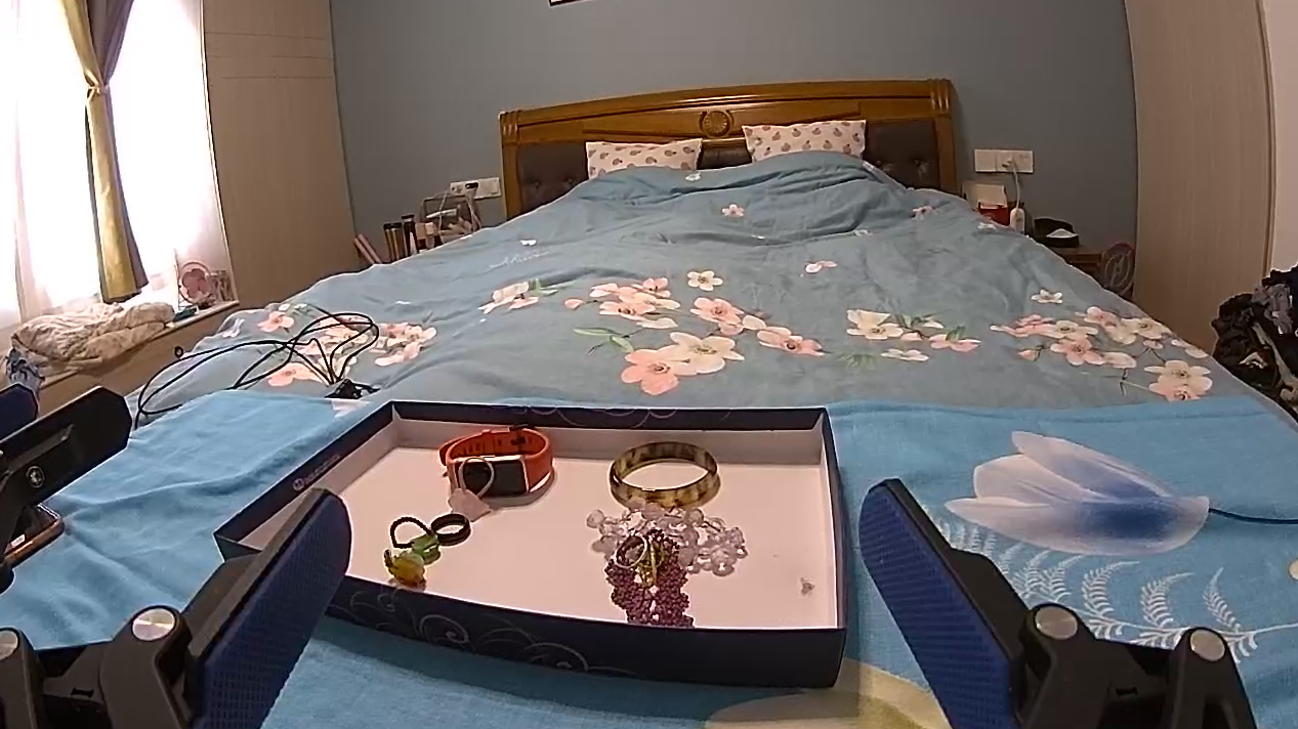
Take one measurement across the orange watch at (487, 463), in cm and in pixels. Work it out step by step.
Physical size ≈ 6.3 cm
Edge pixels: (445, 468), (551, 458)
Size in pixels = √((551 − 445)² + (468 − 458)²) = 106 px
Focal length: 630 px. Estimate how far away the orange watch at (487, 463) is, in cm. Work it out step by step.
Depth = focal length × physical size ÷ size in pixels = 630 × 6.3 ÷ 106 = 37.4 cm
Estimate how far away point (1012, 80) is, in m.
1.899
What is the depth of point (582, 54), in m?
2.414
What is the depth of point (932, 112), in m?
1.984
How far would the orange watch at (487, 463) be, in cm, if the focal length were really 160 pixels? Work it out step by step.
Depth = focal length × physical size ÷ size in pixels = 160 × 6.3 ÷ 106 = 9.5 cm
